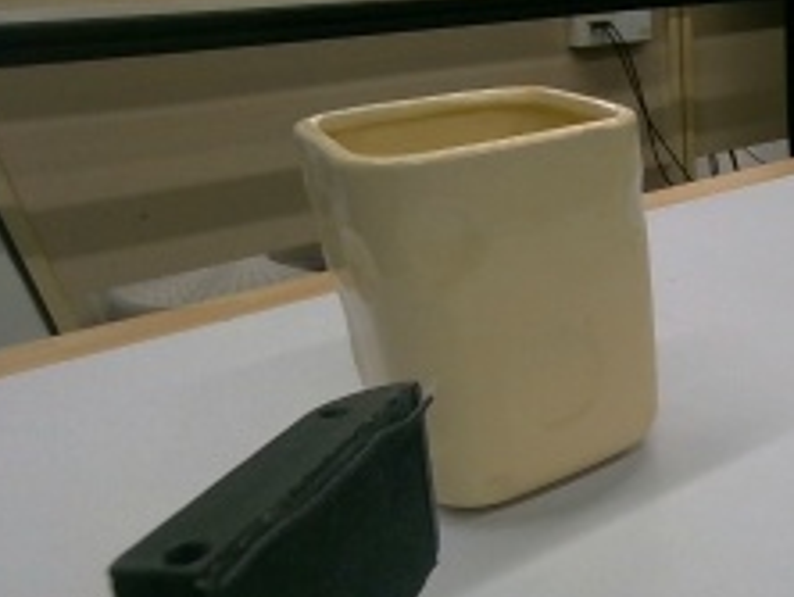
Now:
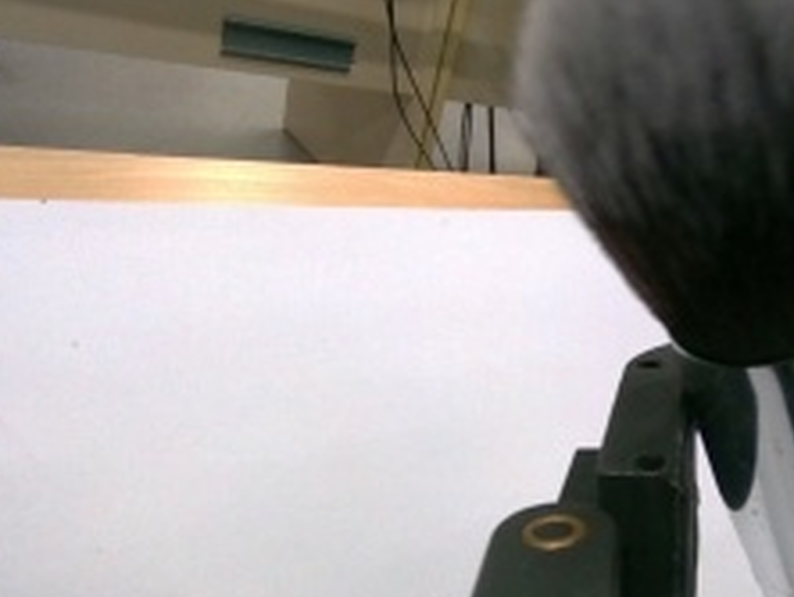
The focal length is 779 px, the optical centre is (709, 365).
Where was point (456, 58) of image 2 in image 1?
[694, 119]
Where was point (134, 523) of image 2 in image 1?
[777, 346]
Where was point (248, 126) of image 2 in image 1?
hidden
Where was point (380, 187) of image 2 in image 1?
[750, 179]
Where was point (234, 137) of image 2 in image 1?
hidden
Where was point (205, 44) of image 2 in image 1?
hidden
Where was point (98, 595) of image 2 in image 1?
[789, 375]
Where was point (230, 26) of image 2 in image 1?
hidden
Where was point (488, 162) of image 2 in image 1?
hidden
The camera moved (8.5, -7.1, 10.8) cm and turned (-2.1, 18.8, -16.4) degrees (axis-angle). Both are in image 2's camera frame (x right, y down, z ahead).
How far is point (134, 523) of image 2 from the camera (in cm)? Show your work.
In image 1: (777, 346)
Lens distortion: small
Without the rotation = (777, 346) rotated by (2.1, -18.8, 16.4) degrees = (528, 300)
Shift in x = 528 - 134 = 394 px
Pixels from centre = 528 - 709 = -181 px
Depth = (focal length × move right - pixels from centre × move ahead) / shift = (779 × 8.5 - (-181) × 10.8) / 394 = (6621.5 - (-1954.8)) / 394 = 8576.3 / 394 = 21.8 cm
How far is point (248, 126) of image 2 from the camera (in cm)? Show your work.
In image 1: hidden, so can't triangulate
Depth by eye ≈ 184.8 cm
